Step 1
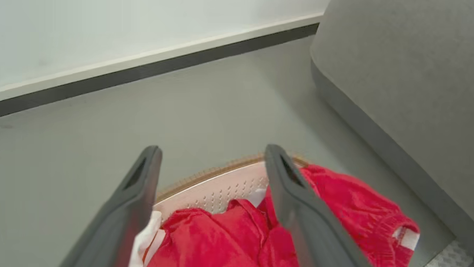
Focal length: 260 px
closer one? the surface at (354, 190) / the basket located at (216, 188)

surface at (354, 190)

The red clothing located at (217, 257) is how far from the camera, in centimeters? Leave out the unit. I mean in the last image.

28.9

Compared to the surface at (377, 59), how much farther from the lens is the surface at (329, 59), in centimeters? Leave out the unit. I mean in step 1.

8.6

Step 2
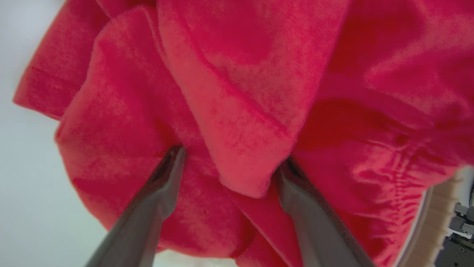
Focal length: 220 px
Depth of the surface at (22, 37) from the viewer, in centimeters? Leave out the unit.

9.9

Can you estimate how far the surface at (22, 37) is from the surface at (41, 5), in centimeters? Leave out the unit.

1.9

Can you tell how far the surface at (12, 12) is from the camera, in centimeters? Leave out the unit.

9.5

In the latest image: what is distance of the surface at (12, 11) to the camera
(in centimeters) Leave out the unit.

9.5

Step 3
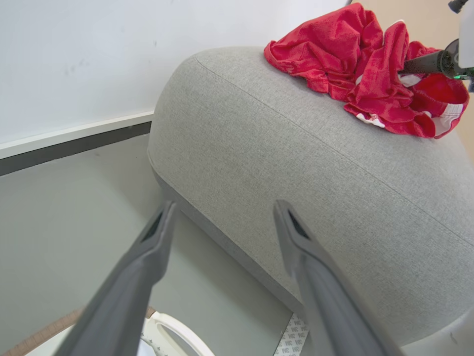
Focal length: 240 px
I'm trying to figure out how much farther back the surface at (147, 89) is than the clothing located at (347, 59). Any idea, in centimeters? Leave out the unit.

28.7

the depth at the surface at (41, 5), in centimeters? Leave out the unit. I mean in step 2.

9.9

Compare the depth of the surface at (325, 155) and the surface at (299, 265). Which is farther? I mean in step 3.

surface at (325, 155)

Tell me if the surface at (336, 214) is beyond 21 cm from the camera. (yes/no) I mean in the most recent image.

yes

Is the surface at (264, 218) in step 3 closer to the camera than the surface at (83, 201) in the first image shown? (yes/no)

yes

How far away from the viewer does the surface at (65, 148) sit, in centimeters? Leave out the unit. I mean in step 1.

48.3

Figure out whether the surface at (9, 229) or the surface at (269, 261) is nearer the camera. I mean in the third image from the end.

surface at (269, 261)

